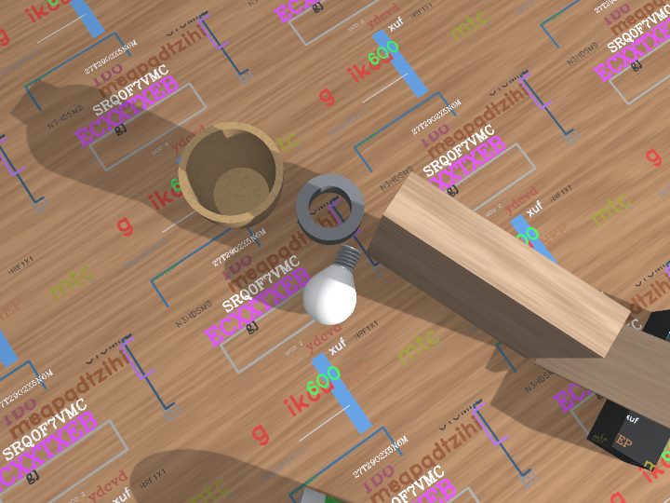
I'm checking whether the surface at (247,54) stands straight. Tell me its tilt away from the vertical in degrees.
roughly 90°
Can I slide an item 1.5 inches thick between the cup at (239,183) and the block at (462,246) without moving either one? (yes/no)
yes
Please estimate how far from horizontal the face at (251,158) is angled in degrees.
roughly 78°
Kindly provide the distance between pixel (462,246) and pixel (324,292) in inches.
roughly 4.8 inches
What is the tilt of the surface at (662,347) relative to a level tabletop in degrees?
roughly 35°
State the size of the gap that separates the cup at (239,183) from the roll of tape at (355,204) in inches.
roughly 0.5 inches
